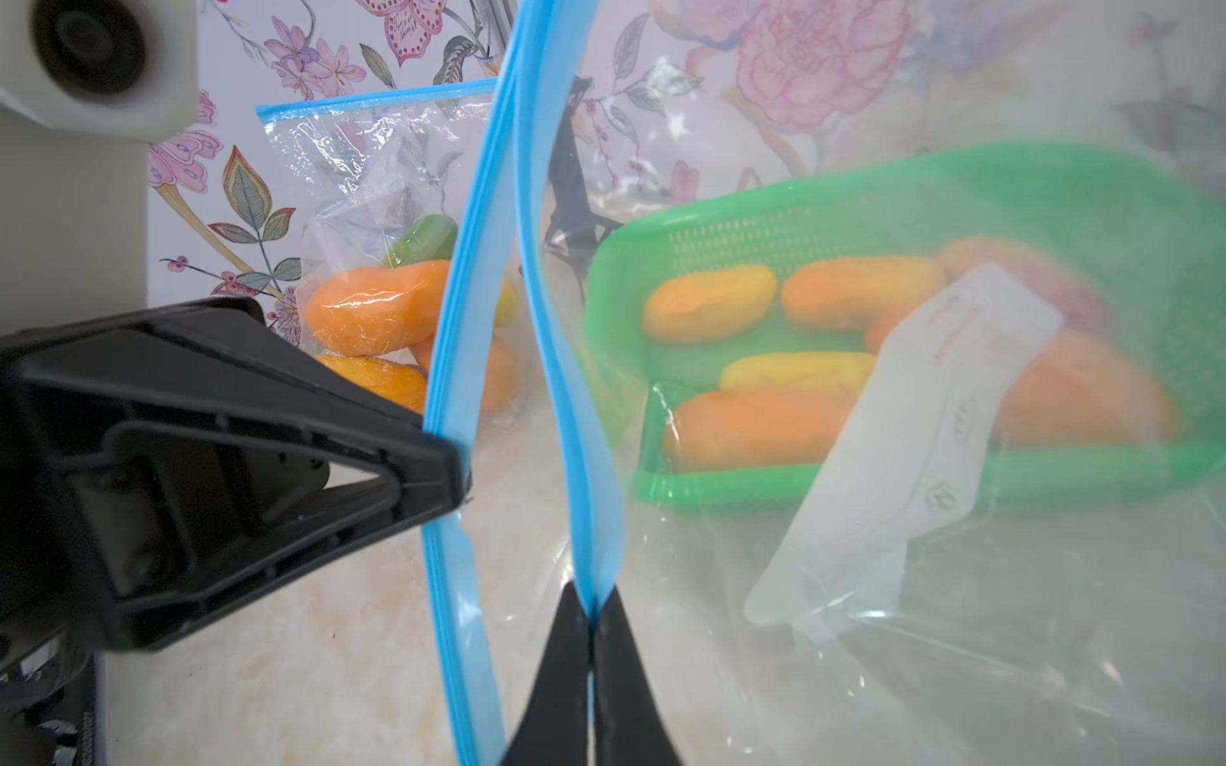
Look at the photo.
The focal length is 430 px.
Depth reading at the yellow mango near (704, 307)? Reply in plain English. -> Measured from the camera, the yellow mango near (704, 307) is 360 millimetres away.
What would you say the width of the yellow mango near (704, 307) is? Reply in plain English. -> Edge to edge, the yellow mango near (704, 307) spans 58 millimetres.
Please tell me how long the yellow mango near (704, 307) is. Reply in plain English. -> The estimated length of the yellow mango near (704, 307) is 112 millimetres.
